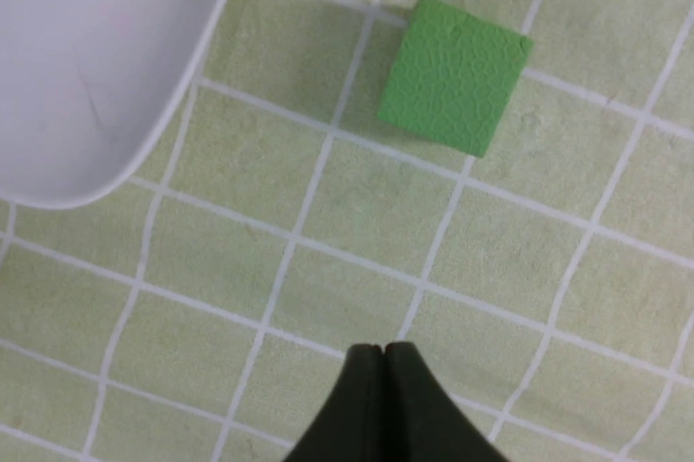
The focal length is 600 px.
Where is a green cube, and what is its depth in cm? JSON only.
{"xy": [463, 54], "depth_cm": 16.6}
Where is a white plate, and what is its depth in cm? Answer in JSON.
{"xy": [57, 61], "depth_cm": 19.9}
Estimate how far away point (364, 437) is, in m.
0.08
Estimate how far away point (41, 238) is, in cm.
21.7
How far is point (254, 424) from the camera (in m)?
0.23
